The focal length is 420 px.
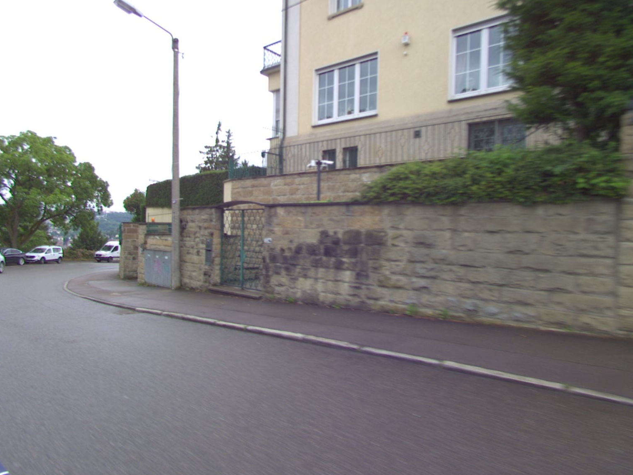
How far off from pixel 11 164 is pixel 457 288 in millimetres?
44851

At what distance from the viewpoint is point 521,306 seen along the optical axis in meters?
7.02

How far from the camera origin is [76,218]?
5074 centimetres

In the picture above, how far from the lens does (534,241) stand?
6930 mm

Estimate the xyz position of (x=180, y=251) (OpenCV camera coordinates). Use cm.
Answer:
(-440, 45, 1327)

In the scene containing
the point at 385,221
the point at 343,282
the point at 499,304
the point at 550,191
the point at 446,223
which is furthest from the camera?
the point at 343,282

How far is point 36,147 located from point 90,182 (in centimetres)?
674

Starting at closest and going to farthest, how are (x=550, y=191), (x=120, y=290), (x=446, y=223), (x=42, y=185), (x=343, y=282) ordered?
(x=550, y=191)
(x=446, y=223)
(x=343, y=282)
(x=120, y=290)
(x=42, y=185)

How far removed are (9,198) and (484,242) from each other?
4877 cm

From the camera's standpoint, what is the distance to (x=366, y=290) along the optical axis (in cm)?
883

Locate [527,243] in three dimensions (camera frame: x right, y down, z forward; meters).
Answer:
(3.45, 0.09, 6.98)

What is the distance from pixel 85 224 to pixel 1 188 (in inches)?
370

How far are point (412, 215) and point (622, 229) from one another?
3.23m

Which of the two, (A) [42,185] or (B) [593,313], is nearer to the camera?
(B) [593,313]

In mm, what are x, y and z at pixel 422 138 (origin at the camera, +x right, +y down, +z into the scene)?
(3296, -3001, 13042)

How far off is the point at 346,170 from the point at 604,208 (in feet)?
25.2

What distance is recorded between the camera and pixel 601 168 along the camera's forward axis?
6208 mm

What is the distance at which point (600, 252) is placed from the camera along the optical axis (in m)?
6.41

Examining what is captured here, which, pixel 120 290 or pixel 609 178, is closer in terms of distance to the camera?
pixel 609 178

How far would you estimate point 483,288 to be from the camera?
7.38m

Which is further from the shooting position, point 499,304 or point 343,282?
point 343,282

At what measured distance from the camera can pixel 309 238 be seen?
9.81 metres

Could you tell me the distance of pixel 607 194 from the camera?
20.6ft
